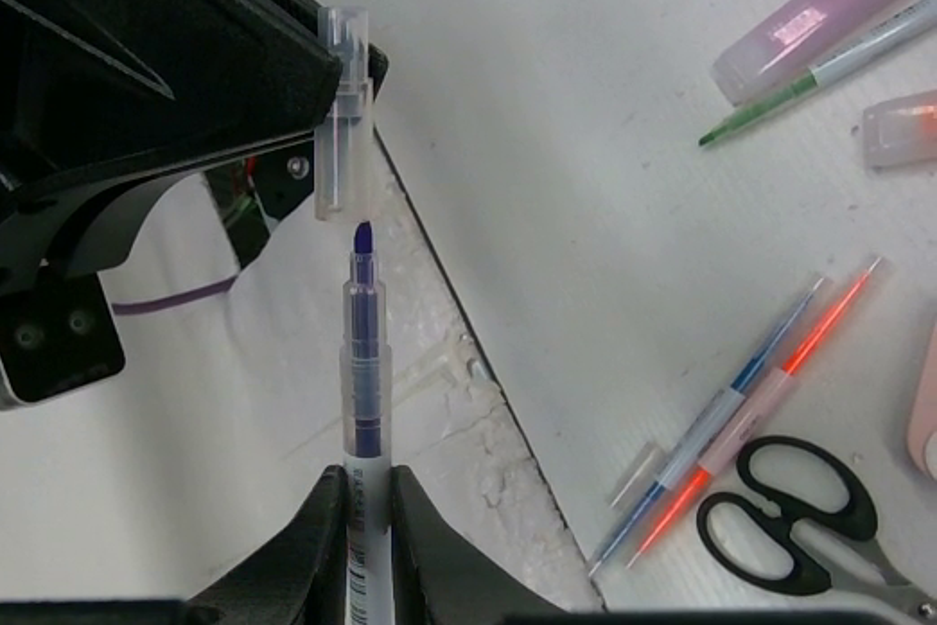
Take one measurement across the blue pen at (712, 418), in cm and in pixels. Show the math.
Actual size ~ 15.2 cm
Opposite edges: (591, 575), (821, 279)
Apparent size = sqrt((821 - 591)**2 + (575 - 279)**2) = 375 px
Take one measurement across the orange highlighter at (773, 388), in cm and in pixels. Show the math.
Actual size ~ 15.3 cm
Opposite edges: (626, 566), (882, 259)
Apparent size = sqrt((882 - 626)**2 + (566 - 259)**2) = 400 px
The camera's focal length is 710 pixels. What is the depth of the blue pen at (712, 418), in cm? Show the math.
Depth = focal length * actual size / apparent size = 710 * 15.2 / 375 = 28.8 cm
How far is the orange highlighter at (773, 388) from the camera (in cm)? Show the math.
Depth = focal length * actual size / apparent size = 710 * 15.3 / 400 = 27.2 cm
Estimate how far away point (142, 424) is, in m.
0.50
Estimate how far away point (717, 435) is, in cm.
28.3
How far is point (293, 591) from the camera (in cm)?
8.2
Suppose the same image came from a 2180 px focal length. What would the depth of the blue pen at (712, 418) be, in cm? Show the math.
Depth = focal length * actual size / apparent size = 2180 * 15.2 / 375 = 88.4 cm
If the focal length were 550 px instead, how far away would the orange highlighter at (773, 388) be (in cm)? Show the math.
Depth = focal length * actual size / apparent size = 550 * 15.3 / 400 = 21.0 cm
